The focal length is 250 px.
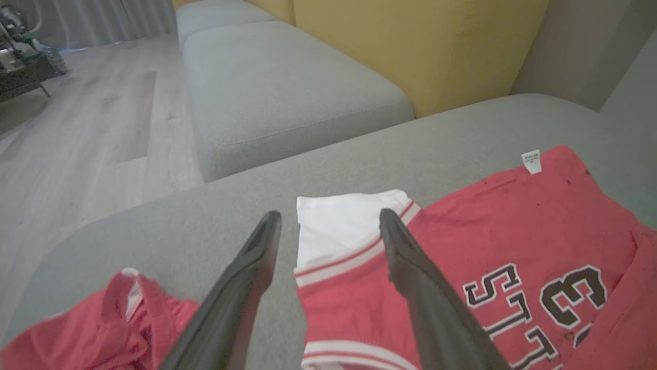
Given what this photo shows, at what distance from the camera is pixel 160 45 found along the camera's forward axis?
249.7 centimetres

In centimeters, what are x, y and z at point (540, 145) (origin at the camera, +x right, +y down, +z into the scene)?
(38.4, -5.8, 43.6)

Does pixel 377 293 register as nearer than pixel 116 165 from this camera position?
Yes

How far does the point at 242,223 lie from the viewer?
1.062 feet

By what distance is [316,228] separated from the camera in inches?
12.08

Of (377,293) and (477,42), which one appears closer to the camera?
(377,293)

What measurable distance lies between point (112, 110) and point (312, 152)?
63.56 inches

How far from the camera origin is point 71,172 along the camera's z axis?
3.328 ft

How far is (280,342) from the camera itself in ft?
0.726

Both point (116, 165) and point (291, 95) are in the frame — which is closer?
point (291, 95)

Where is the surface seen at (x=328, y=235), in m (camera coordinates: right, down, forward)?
(0.003, 0.068, 0.298)

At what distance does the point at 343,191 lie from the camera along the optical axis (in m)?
0.359

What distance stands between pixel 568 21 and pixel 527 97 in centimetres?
20.8

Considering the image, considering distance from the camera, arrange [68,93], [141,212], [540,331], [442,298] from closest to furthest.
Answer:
[442,298] < [540,331] < [141,212] < [68,93]

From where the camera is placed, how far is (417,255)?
0.258ft

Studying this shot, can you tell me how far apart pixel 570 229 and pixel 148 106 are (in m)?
1.851

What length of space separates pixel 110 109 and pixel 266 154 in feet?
4.825

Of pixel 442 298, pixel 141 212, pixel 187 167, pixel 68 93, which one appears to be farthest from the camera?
pixel 68 93

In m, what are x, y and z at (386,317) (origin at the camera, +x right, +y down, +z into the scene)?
(0.056, 0.130, 0.232)

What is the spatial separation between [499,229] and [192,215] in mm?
386

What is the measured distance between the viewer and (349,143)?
0.453m

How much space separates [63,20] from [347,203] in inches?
151.59

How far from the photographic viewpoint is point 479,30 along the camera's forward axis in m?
0.564
